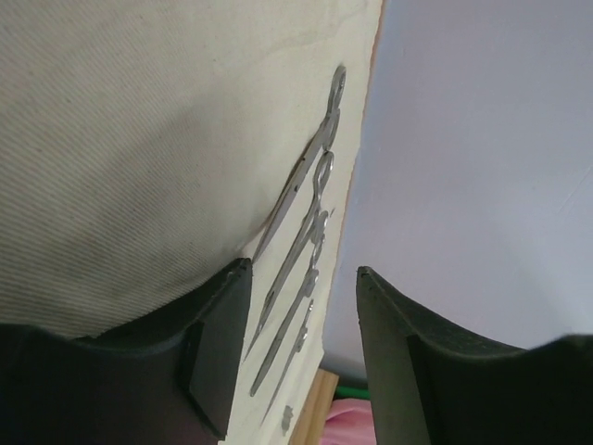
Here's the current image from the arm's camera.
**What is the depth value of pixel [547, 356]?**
Approx. 3.8 centimeters.

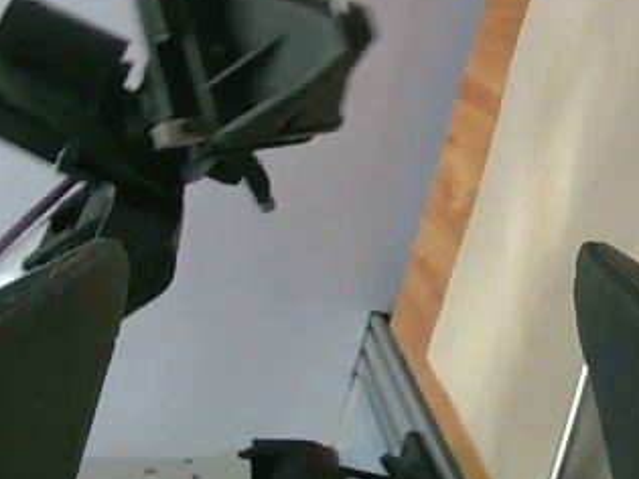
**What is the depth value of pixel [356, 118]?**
Approx. 80.3 centimeters.

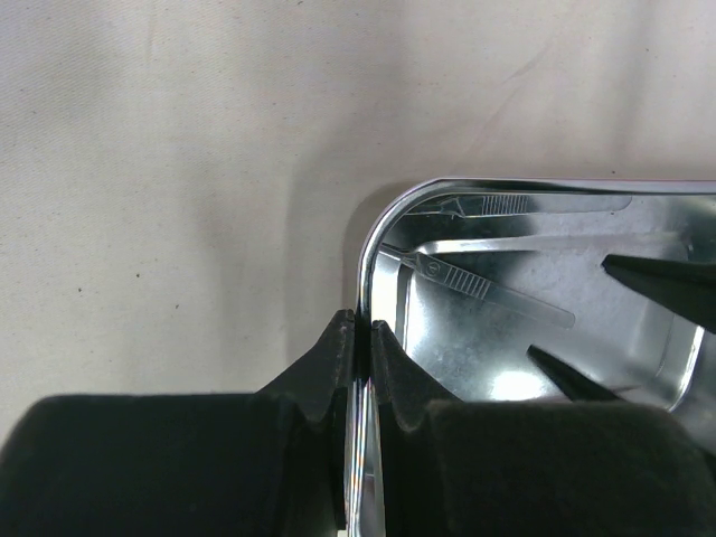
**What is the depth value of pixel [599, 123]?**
Approx. 19.0 centimeters.

